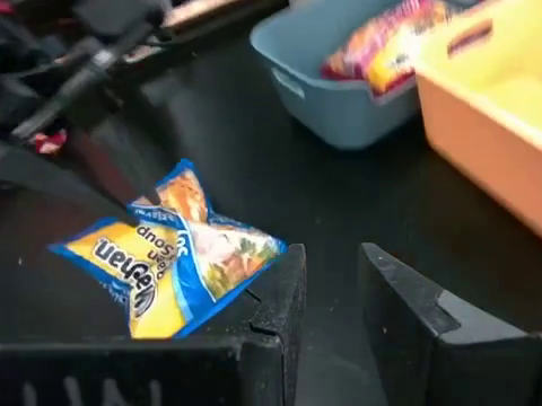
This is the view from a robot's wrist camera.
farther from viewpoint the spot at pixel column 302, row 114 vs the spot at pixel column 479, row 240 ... spot at pixel column 302, row 114
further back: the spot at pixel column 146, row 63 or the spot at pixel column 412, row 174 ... spot at pixel column 146, row 63
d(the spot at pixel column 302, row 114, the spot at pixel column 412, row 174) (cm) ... 11.0
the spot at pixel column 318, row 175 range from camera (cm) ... 31.1
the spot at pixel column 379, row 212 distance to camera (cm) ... 27.1
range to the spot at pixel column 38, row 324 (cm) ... 29.4
